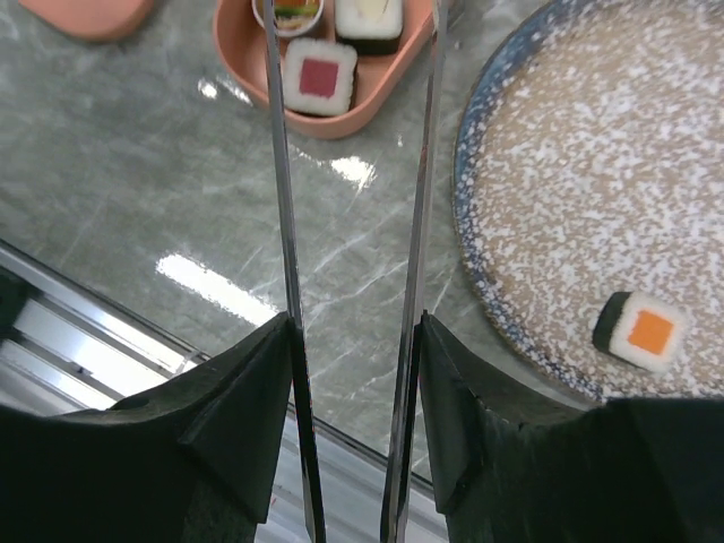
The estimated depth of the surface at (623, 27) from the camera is 27.6 cm.
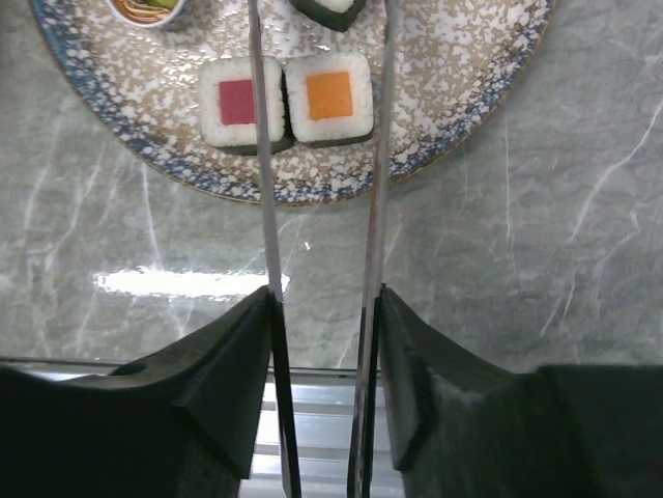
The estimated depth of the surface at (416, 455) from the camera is 7.4 cm.
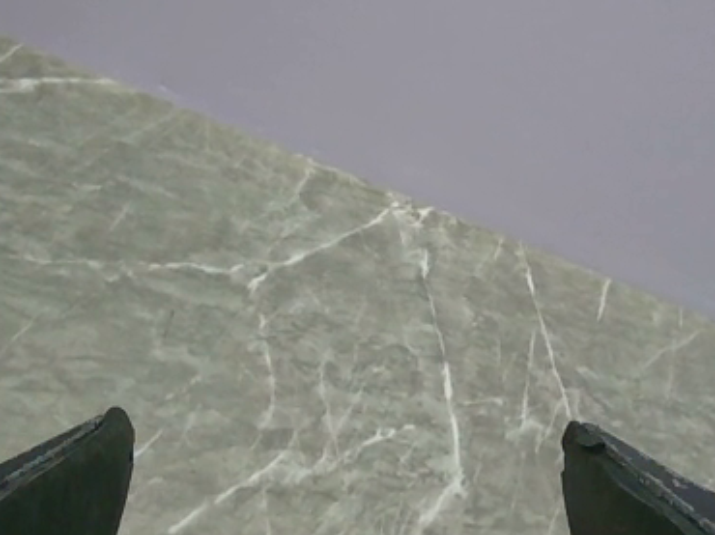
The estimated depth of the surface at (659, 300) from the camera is 68.3 cm.
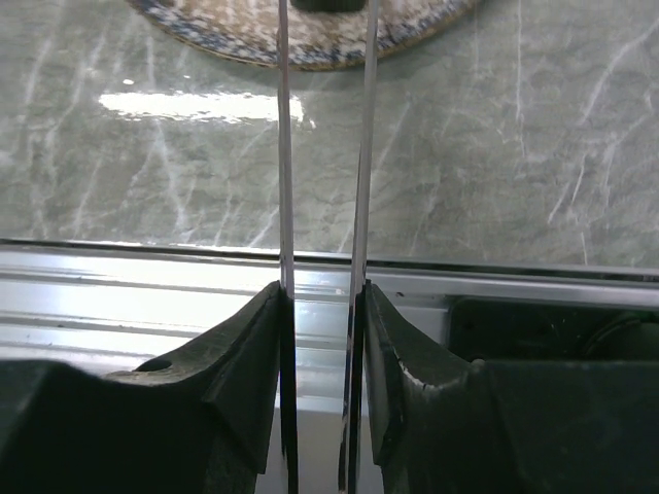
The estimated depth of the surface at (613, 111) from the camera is 21.5 cm.
